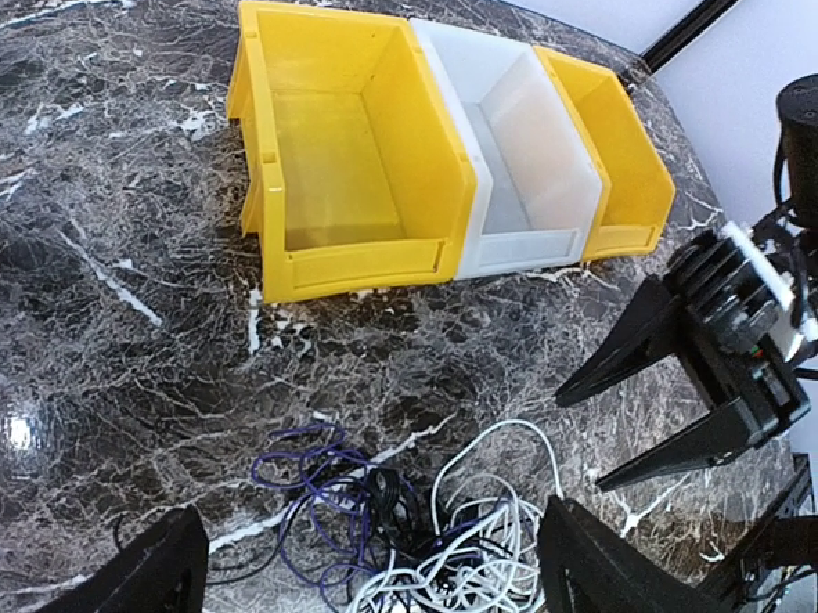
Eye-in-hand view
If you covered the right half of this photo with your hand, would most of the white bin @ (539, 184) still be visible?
no

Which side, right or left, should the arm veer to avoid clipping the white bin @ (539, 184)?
left

